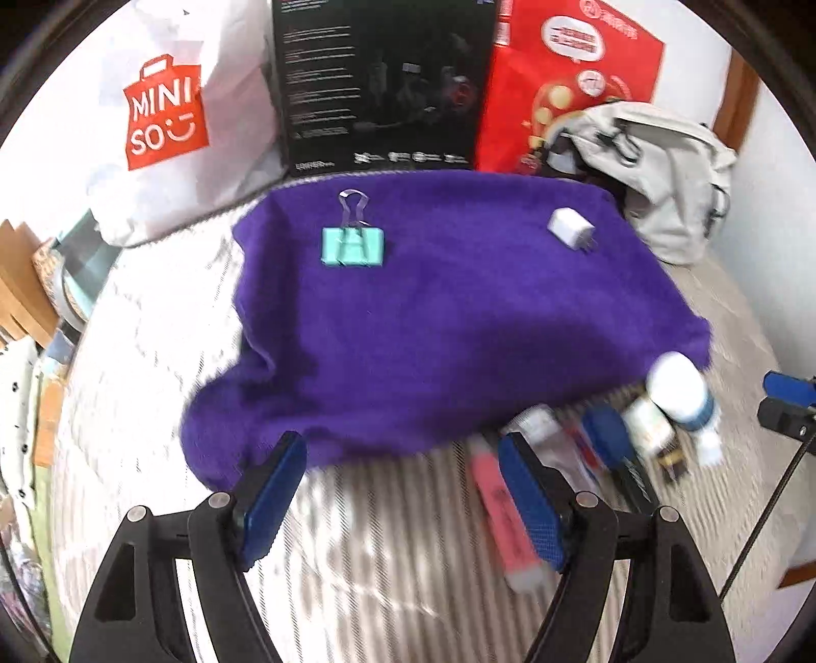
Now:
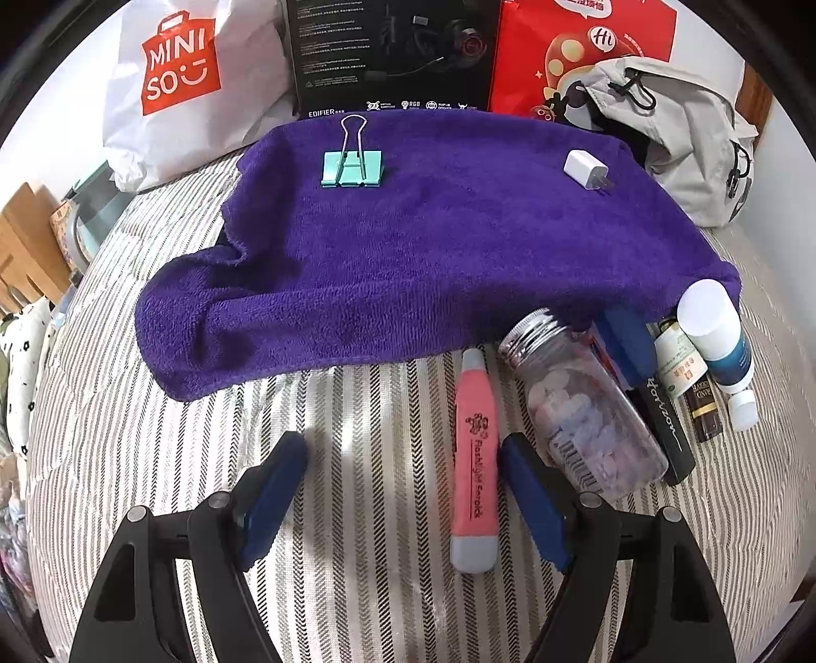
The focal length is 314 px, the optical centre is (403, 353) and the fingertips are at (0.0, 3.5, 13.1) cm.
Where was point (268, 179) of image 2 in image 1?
[272, 264]
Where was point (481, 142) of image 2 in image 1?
[474, 204]
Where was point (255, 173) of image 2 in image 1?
[260, 260]
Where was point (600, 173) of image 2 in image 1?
[586, 234]
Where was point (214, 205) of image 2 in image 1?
[212, 275]
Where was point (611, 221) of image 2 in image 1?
[594, 286]
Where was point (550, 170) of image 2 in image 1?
[537, 230]
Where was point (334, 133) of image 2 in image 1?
[329, 201]
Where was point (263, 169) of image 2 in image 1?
[267, 253]
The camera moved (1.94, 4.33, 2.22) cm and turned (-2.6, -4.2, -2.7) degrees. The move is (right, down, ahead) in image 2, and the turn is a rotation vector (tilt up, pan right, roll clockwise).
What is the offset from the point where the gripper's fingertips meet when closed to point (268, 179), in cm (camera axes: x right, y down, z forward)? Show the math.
In image 1: (272, 264)
Lens distortion: too large to triangulate
Estimated depth ≈ 17.3 cm
Right of the camera ≈ -9.1 cm
Down from the camera ≈ -11.7 cm
From the fingertips = (right, down, depth) − fingertips = (-9.1, -11.7, 17.3) − (0.0, 3.5, 13.1) = (-9.1, -15.2, 4.2) cm
Would the fingertips close on that exact spot? no
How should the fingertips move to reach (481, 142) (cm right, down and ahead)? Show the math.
In image 1: (474, 204)
Lens distortion: too large to triangulate
Estimated depth ≈ 22.5 cm
Right of the camera ≈ 6.9 cm
Down from the camera ≈ -18.7 cm
From the fingertips = (right, down, depth) − fingertips = (6.9, -18.7, 22.5) − (0.0, 3.5, 13.1) = (6.9, -22.2, 9.4) cm
Would the fingertips close on that exact spot? no
